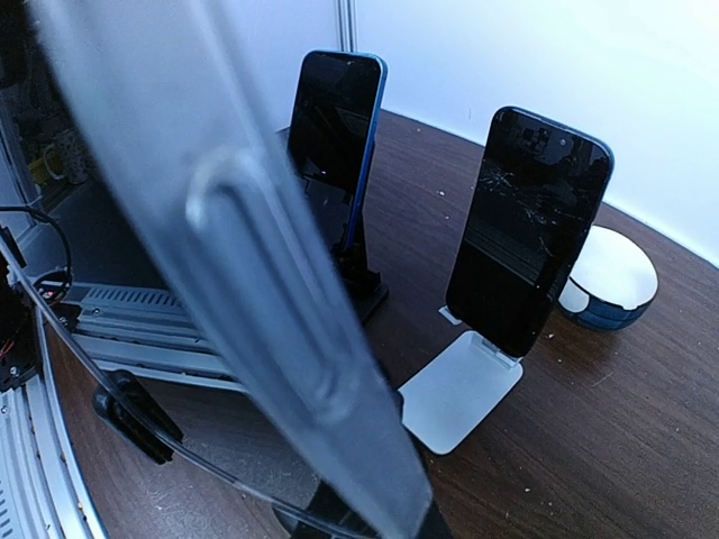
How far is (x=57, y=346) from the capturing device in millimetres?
335

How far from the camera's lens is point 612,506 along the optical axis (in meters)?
0.208

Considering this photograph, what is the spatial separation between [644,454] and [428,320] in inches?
9.35

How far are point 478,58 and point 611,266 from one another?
41.8 cm

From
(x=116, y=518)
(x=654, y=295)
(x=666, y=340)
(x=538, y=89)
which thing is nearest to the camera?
(x=116, y=518)

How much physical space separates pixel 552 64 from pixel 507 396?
18.88 inches

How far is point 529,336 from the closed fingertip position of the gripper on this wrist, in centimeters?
16.4

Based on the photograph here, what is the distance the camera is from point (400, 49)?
665mm

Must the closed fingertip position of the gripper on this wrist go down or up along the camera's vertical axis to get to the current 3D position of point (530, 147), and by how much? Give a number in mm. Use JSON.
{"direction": "up", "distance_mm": 118}

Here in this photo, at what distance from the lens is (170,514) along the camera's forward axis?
0.222 m

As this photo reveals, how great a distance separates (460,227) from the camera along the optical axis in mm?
453

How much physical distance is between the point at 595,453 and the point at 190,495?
0.321 metres

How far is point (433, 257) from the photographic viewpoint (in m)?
0.416

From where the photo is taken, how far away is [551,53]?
1.516ft

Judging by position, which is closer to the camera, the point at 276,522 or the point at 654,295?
the point at 276,522

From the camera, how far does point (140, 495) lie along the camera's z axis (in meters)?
0.231

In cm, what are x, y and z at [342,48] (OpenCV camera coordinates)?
(-5.1, -48.4, 75.3)

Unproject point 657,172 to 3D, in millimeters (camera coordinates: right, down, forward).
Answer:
(423, -137, 427)

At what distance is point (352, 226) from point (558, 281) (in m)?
0.145

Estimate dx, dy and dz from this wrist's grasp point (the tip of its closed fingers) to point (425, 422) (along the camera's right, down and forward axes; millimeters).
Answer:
(45, 65, 183)

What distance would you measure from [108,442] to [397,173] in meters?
0.496

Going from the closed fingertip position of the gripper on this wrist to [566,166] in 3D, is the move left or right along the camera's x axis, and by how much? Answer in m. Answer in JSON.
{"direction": "right", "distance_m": 0.101}

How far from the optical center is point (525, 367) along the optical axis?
0.309 m

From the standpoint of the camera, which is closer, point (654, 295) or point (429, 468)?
point (429, 468)

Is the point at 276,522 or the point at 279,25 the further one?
the point at 279,25

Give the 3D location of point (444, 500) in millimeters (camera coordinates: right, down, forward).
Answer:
(57, 167, 234)

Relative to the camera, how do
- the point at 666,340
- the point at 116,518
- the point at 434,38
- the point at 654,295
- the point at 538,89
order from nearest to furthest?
1. the point at 116,518
2. the point at 654,295
3. the point at 666,340
4. the point at 538,89
5. the point at 434,38
